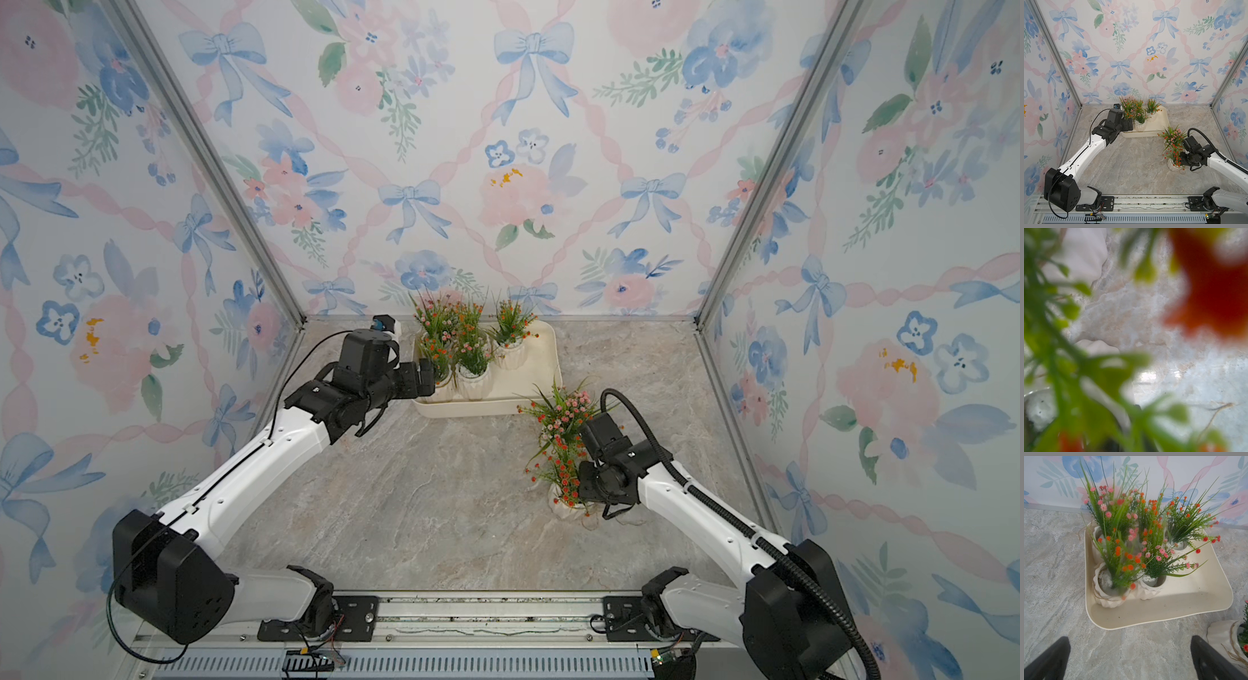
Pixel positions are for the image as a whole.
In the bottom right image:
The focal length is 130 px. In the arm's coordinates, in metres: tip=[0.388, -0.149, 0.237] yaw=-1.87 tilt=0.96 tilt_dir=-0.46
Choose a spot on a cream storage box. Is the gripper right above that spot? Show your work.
Cream storage box: at (1186, 609)
Going straight down, the gripper lands at: (1110, 639)
Offset right in the picture ≈ 0.210 m
Offset up in the picture ≈ 0.069 m
Picture right, in the arm's axes = (cos(yaw), sin(yaw)) = (cos(-1.87), sin(-1.87)) = (-0.295, -0.956)
Picture up, in the arm's axes = (-sin(yaw), cos(yaw)) = (0.956, -0.295)
Move = offset right · picture right + offset up · picture up = 0.210 · (-0.295, -0.956) + 0.069 · (0.956, -0.295) = (0.004, -0.221) m
New position = tip + move = (0.388, -0.149) + (0.004, -0.221) = (0.392, -0.370) m
Length of the move = √(0.004² + (-0.221)²) = 0.221 m
Lined up (within 0.02 m)? 0.221 ≥ 0.02, so no
